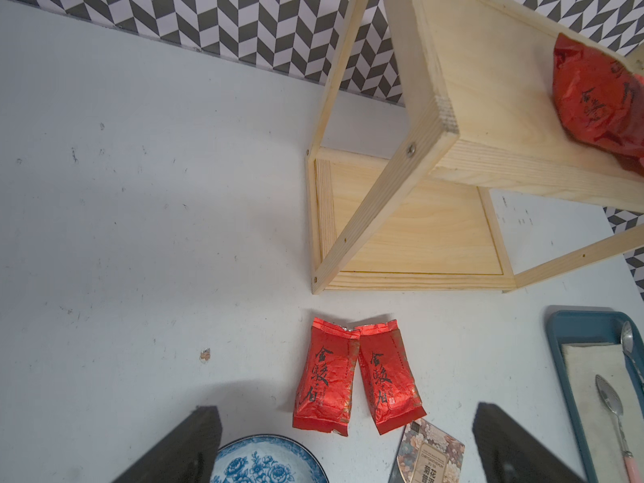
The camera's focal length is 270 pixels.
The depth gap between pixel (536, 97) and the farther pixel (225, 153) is 15.4 cm.
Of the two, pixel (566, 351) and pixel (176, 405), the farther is pixel (566, 351).
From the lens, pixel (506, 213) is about 47.0 cm away.
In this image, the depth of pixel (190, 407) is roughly 24.1 cm.
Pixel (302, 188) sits 36.2 cm from the camera.
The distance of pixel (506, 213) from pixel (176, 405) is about 54.4 cm.
